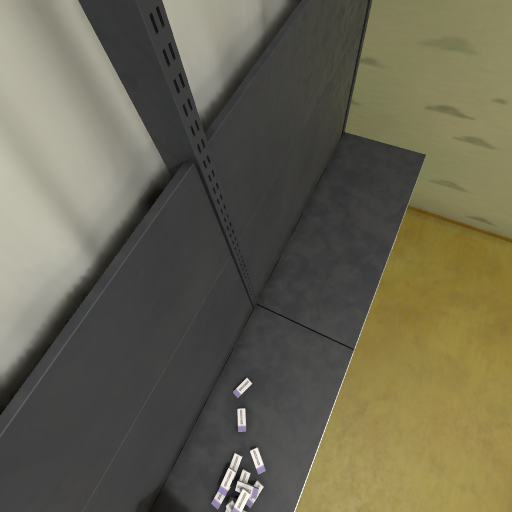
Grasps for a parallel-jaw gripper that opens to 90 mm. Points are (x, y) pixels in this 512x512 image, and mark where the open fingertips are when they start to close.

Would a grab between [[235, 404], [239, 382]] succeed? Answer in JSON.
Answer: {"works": false, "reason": "slips"}

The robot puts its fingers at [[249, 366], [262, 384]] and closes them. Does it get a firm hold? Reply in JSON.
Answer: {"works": false, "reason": "misses"}

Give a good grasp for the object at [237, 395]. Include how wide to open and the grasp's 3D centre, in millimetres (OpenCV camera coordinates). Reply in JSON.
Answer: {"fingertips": [[236, 378], [249, 396]], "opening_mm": 68, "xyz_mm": [-43, 416, 975]}

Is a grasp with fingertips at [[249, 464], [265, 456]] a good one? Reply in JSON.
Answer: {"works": true}

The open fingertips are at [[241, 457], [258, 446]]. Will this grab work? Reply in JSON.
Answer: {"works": false, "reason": "blocked"}

